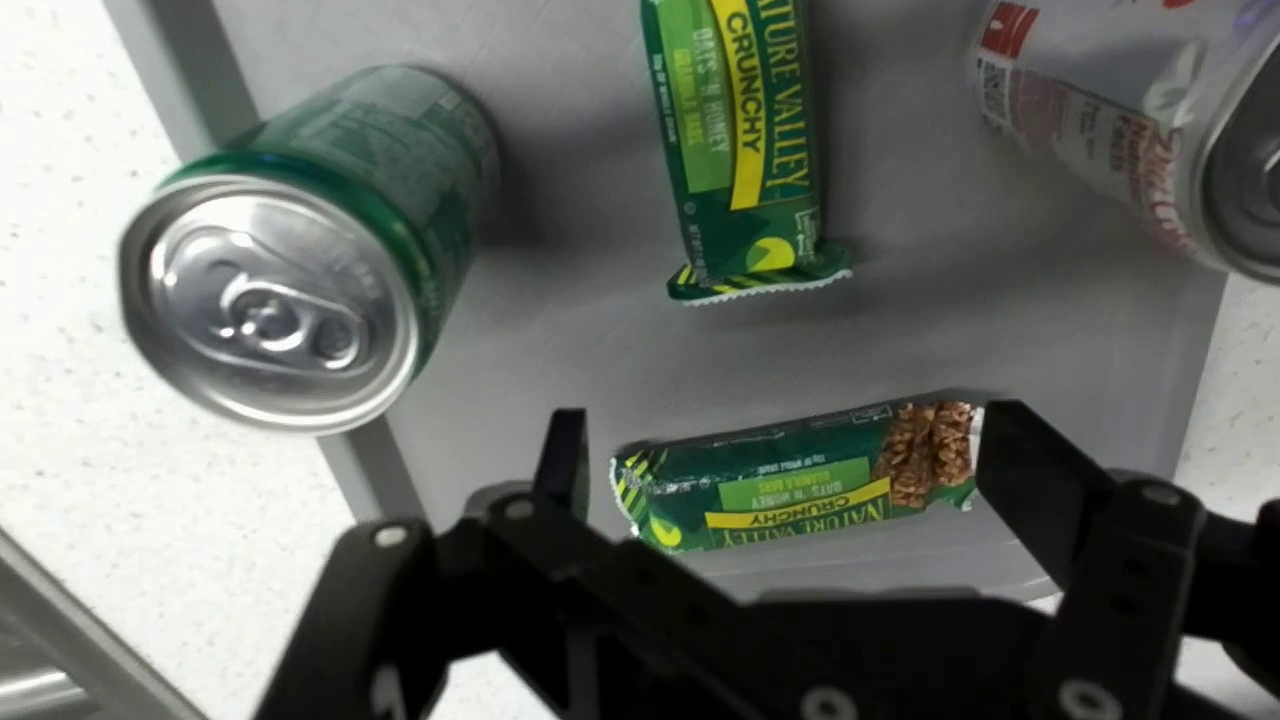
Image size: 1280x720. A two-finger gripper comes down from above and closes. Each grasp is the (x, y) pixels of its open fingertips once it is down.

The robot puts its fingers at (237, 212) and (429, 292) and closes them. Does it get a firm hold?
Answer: No

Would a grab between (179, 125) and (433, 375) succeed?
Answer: Yes

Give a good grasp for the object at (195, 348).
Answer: [[168, 115], [467, 365]]

